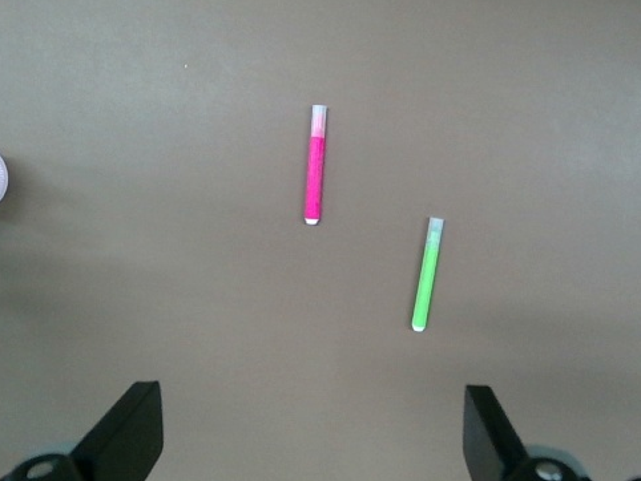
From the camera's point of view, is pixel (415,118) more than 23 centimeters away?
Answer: yes
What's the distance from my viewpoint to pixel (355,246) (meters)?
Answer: approximately 0.592 meters
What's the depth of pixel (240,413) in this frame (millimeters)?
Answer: approximately 626 millimeters
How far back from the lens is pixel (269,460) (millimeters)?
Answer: approximately 632 millimeters
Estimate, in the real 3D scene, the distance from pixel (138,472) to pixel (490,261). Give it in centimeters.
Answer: approximately 51.0 centimeters
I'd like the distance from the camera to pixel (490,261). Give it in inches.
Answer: approximately 23.1 inches
